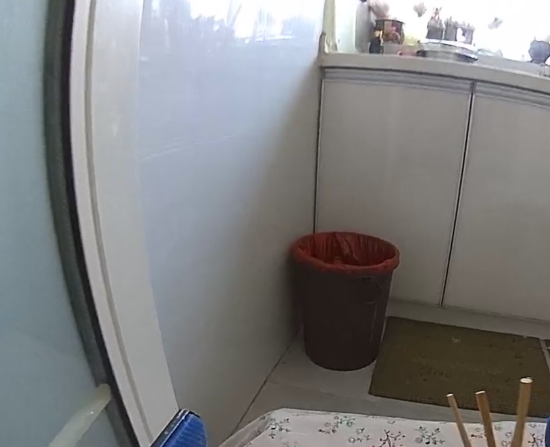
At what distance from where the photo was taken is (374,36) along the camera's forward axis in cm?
140.6

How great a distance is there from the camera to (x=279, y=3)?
2.588 feet

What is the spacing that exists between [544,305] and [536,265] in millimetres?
135

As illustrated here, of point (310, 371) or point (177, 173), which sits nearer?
point (177, 173)

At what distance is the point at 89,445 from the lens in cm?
30.0

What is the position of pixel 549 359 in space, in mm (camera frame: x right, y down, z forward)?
(781, 375, 968)

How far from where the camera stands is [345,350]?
3.274 feet

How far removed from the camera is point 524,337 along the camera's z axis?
1078 millimetres

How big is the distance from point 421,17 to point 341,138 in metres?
0.77

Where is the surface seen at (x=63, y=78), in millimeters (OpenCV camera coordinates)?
(-151, -104, 253)

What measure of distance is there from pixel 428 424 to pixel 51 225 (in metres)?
0.49

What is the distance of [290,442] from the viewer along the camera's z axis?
18.80 inches

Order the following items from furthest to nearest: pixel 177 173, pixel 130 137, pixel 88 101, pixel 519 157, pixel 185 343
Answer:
pixel 519 157 > pixel 185 343 > pixel 177 173 > pixel 130 137 > pixel 88 101

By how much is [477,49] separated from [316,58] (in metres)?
0.78

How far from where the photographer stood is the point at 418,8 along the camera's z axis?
1437 millimetres

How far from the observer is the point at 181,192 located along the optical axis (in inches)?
24.09

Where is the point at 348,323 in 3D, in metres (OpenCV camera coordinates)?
(0.173, 0.235, 0.963)

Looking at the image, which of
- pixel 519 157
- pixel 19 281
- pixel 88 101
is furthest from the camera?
pixel 519 157

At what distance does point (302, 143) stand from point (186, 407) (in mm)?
676

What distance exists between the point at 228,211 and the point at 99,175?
1.492ft

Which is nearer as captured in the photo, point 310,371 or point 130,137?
point 130,137

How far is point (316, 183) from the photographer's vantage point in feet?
3.89

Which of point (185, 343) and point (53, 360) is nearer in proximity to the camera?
point (53, 360)
